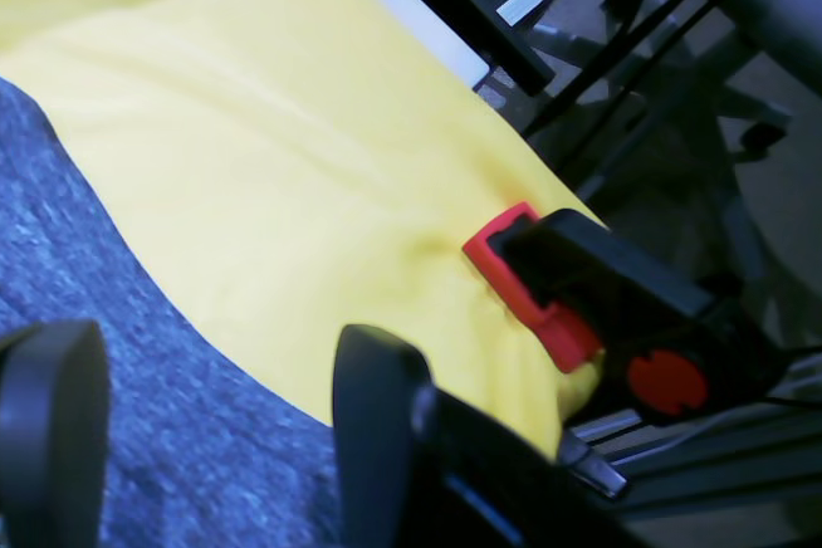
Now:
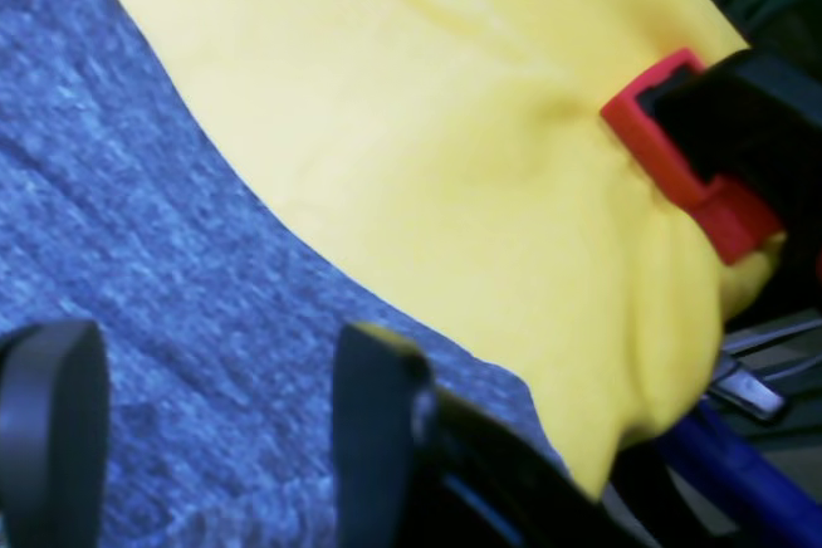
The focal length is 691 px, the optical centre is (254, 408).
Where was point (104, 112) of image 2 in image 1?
[55, 246]
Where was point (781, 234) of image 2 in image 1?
[602, 350]
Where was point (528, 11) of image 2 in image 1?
[403, 168]
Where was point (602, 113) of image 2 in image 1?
[463, 249]
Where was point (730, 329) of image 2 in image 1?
[569, 425]
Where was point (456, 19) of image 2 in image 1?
[346, 173]
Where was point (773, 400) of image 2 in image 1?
[618, 481]
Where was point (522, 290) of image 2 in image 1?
hidden
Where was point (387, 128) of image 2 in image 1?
[291, 260]
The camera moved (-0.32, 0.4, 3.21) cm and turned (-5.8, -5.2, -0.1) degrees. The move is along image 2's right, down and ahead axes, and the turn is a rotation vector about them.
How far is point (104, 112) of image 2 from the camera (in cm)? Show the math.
In image 1: (55, 246)
Lens distortion: small
Without the rotation = (55, 246) rotated by (5.8, 5.2, 0.1) degrees = (117, 174)
Shift in y = 174 - 112 = 62 px
Pixels from centre = 174 - 408 = -234 px
Depth = (focal length * move down - pixels from centre * move ahead) / shift = (691 * 0.4 - (-234) * 3.21) / 62 = (276.4 - (-751.14)) / 62 = 1027.54 / 62 = 16.6 cm
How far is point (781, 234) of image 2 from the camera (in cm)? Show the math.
In image 1: (602, 350)
Lens distortion: small
Without the rotation = (602, 350) rotated by (5.8, 5.2, 0.1) degrees = (691, 274)
Shift in x = 691 - 781 = -90 px
Pixels from centre = 691 - 254 = 437 px
Depth = (focal length * move right - pixels from centre * move ahead) / shift = (691 * (-0.32) - 437 * 3.21) / (-90) = (-221.12 - 1402.77) / (-90) = -1623.89 / (-90) = 18.0 cm
